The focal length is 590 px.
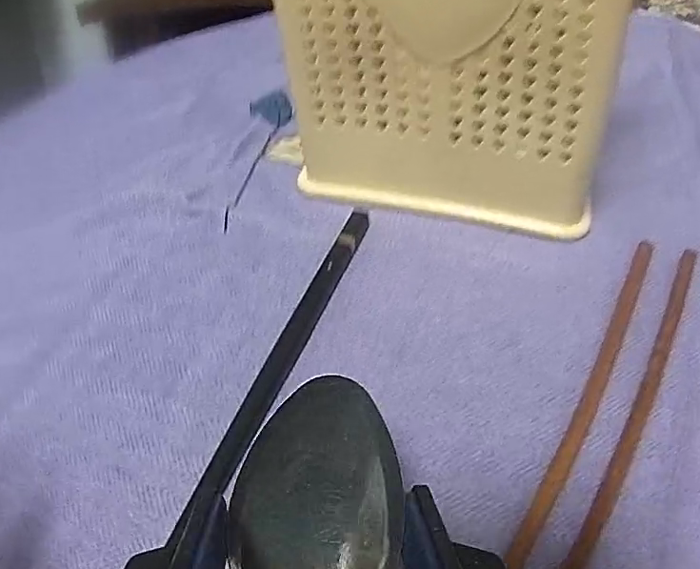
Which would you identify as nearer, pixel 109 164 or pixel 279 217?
pixel 279 217

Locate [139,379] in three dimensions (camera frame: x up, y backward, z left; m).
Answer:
(-0.031, -0.188, 0.071)

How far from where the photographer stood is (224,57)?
41.9cm

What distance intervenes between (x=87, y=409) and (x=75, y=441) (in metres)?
0.014

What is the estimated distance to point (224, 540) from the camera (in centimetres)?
10.9

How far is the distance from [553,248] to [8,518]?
0.224 meters

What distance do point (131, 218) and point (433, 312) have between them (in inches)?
5.83

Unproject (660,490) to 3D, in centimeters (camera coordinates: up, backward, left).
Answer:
(-5.8, -14.8, -9.3)

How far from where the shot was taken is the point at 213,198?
26.7 centimetres

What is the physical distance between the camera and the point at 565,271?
0.727 feet

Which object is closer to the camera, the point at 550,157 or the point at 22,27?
the point at 550,157

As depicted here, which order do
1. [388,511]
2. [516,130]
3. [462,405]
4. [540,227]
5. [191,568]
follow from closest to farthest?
[191,568], [388,511], [462,405], [516,130], [540,227]

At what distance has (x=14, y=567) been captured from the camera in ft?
0.447

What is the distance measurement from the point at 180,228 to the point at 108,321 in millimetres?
60

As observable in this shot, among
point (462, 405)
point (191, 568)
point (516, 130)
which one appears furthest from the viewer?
point (516, 130)

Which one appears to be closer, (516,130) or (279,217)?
(516,130)

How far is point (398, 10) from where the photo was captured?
0.195 meters

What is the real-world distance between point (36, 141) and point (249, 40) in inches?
7.45

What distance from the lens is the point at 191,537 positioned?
93 mm

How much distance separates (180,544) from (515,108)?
0.612 feet

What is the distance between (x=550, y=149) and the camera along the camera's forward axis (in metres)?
0.215

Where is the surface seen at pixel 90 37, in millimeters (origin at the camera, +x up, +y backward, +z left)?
(439, -878, 436)

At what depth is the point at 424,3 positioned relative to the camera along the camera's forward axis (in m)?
0.190
